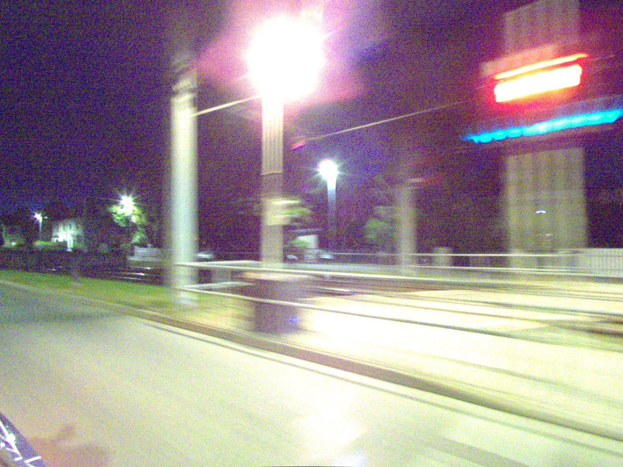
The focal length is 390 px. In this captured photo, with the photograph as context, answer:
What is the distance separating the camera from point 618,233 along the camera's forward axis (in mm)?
40411

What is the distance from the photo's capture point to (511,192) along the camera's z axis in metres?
32.5

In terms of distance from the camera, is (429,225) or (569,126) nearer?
(569,126)

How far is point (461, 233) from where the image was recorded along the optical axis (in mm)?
20156

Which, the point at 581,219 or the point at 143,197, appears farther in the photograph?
the point at 143,197

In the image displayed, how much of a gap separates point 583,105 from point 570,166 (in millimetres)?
35419

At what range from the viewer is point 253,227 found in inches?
1307

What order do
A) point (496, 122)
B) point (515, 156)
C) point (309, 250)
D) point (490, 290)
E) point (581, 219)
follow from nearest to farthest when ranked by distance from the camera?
point (496, 122), point (490, 290), point (309, 250), point (581, 219), point (515, 156)

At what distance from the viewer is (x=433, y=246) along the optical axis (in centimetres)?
2548

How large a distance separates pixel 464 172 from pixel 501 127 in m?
18.2

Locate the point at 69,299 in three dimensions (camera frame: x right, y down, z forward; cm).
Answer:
(-606, 161, 971)

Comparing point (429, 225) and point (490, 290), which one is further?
point (429, 225)

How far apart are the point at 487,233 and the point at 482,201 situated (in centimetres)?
194

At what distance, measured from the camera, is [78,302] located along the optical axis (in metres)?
9.23

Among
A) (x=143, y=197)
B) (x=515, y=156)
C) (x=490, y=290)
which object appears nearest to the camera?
(x=490, y=290)

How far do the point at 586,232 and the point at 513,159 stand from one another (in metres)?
8.50

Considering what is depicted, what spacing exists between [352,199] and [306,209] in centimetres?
1420

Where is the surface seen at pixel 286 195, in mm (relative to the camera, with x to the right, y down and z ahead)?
(-1911, -2801, 29394)

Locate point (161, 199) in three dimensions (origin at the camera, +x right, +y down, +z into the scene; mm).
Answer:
(-15219, -3339, 39188)

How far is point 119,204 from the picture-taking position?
147 ft

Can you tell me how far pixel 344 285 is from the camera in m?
13.0

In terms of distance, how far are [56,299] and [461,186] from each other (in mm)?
18700

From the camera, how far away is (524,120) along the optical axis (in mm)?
3668
